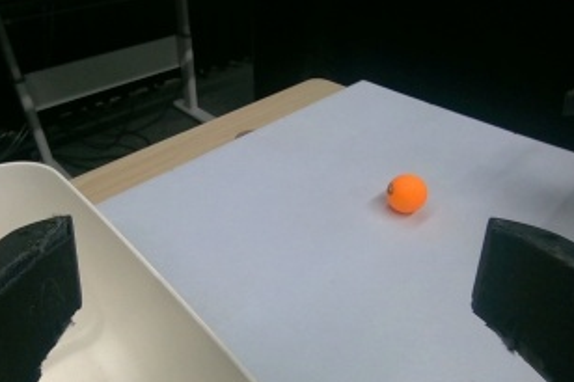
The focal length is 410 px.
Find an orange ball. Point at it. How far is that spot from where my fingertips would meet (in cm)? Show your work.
Where the fingertips would meet: pixel (274, 230), depth ≈ 11.4 cm
Orange ball: pixel (407, 192), depth ≈ 41.2 cm
Ahead = object depth - fingertip depth = 41.2 - 11.4 = 29.8 cm
Right of the fingertips ≈ 16.1 cm
Down from the fingertips ≈ -1.8 cm
Total distance = √(ahead² + right² + down²) = √(29.8² + 16.1² + (-1.8)²) = 33.9 cm
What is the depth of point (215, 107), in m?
2.177
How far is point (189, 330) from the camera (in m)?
0.172
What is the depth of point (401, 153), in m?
0.533
